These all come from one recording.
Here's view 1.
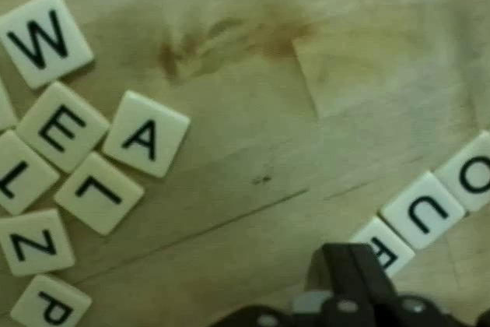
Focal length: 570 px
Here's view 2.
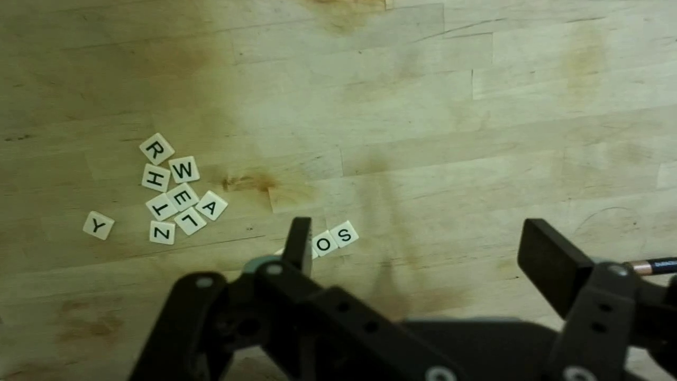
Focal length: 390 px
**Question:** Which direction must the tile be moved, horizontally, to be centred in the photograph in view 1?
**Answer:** Right.

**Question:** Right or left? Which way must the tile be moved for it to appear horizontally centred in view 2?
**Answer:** Right.

